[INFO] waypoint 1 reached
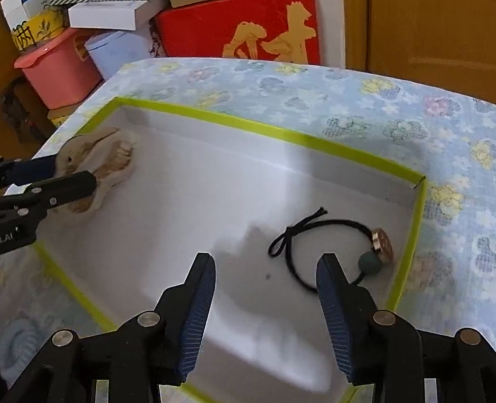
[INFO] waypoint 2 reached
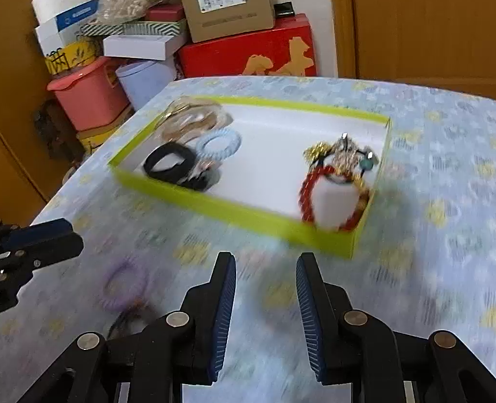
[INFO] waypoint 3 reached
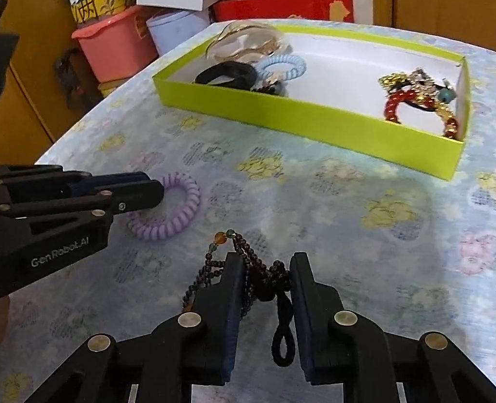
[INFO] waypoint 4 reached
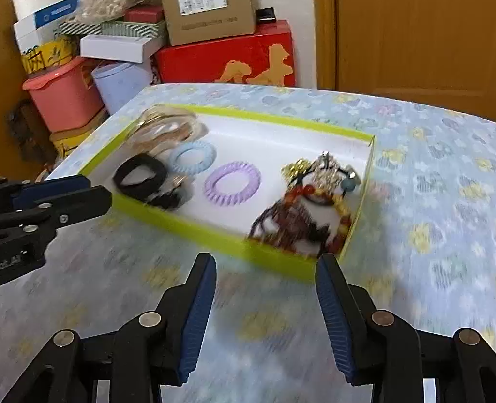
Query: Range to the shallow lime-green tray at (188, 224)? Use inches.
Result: Roughly 8.7 in.
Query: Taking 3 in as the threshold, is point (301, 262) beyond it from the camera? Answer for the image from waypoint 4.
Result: Yes.
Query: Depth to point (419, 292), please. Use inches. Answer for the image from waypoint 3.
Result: Roughly 4.9 in.
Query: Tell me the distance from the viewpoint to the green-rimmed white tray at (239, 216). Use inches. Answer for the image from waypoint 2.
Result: Roughly 9.4 in.
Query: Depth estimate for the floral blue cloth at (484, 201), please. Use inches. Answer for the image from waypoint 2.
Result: Roughly 8.1 in.
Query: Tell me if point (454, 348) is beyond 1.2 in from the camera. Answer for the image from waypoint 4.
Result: Yes.
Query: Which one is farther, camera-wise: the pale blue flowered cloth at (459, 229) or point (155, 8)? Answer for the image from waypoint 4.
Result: Point (155, 8).
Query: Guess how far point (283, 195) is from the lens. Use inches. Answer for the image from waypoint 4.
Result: Roughly 10.5 in.
